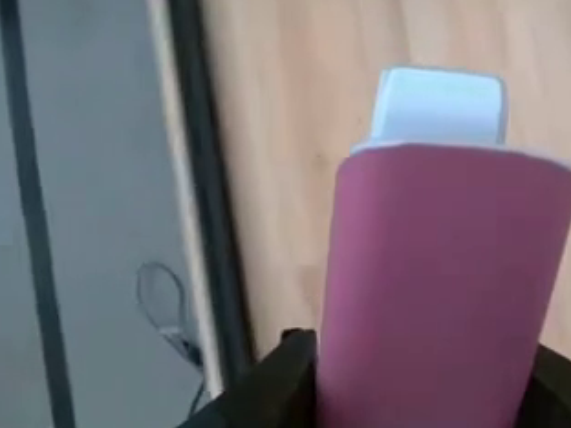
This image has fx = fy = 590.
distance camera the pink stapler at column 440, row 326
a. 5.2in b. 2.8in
b.
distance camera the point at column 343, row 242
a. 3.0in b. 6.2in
a.
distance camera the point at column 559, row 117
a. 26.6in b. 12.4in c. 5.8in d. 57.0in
b.
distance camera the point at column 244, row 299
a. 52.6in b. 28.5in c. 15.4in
c.
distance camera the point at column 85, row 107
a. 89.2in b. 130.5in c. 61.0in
c.
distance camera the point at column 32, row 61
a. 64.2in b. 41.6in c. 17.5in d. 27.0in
a.
